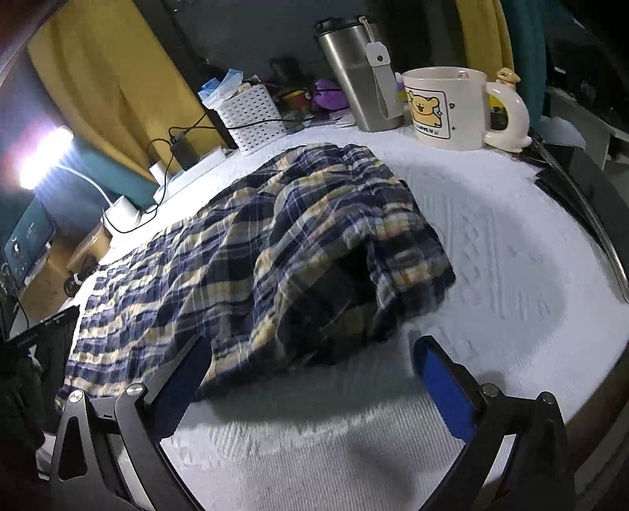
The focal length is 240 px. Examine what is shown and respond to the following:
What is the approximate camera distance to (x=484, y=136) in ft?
0.573

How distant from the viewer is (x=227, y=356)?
13.4 cm

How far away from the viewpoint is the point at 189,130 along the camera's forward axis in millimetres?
404

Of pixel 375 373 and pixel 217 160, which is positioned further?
pixel 217 160

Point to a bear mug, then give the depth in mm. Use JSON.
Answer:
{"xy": [448, 106], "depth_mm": 163}

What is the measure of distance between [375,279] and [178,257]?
0.191 m

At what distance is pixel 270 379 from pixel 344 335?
55mm

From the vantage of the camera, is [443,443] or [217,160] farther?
[217,160]

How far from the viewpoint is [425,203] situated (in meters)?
0.170

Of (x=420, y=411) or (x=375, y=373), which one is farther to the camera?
(x=375, y=373)

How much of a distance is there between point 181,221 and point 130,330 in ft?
0.502

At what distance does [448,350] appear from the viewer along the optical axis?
4.10 inches

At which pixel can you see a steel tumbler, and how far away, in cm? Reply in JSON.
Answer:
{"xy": [362, 75], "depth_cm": 21.4}

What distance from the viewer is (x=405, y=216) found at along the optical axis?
0.108m

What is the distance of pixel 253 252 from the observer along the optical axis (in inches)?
6.53

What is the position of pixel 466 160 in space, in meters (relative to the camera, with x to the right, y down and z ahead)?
(0.149, -0.106, 0.182)

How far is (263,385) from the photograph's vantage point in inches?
5.20

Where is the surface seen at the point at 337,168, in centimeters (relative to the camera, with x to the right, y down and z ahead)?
(1.8, -7.2, 16.2)

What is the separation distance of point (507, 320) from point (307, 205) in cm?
13.3
